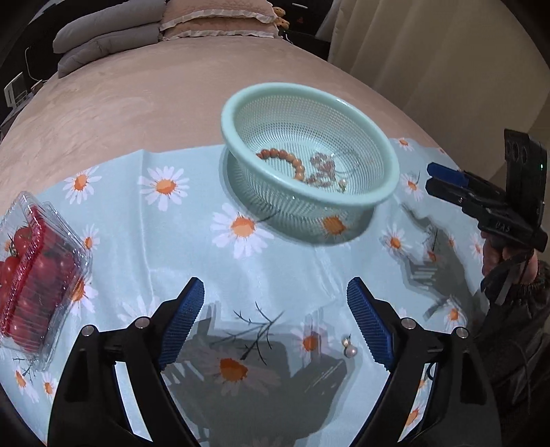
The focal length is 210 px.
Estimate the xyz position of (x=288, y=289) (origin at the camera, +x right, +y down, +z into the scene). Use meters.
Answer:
(0.012, 0.060, 0.189)

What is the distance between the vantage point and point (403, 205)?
0.942 feet

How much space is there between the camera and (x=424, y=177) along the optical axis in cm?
34.4

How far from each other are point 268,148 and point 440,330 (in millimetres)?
346

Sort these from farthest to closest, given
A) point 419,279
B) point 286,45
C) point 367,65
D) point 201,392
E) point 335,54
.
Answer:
point 335,54 > point 367,65 > point 286,45 > point 419,279 > point 201,392

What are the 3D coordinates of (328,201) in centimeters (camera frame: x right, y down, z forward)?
(4.1, -1.8, 16.0)

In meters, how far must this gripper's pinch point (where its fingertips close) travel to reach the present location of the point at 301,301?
0.07

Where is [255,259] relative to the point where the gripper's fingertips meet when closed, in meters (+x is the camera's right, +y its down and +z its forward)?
(-0.017, -0.002, 0.065)

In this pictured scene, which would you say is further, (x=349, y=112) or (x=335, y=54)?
(x=335, y=54)

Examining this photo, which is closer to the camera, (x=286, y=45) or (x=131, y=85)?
(x=131, y=85)

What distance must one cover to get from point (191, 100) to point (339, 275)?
14.59 inches

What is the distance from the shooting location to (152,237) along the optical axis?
176mm

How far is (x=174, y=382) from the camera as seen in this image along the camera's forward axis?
11.7cm

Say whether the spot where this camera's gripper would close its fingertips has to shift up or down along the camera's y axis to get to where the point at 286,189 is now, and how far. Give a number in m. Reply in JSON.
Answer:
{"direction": "up", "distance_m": 0.061}

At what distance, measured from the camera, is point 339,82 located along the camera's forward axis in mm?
558

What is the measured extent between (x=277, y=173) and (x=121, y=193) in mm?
170

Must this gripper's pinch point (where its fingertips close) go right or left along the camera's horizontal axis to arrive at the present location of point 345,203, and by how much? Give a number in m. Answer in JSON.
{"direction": "right", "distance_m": 0.057}

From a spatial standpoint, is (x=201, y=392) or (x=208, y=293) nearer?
(x=201, y=392)

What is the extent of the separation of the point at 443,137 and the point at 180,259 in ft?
4.20

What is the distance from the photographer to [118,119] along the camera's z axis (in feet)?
0.84

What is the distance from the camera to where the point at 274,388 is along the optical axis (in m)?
0.13

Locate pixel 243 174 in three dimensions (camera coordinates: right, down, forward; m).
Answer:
(-0.034, -0.054, 0.225)

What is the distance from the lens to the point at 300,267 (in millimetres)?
203

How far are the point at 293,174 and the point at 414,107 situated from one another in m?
1.19

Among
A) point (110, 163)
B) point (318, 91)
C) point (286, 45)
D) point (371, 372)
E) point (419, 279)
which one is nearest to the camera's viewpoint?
point (371, 372)

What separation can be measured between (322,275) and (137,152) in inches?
10.01

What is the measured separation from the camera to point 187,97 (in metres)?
0.32
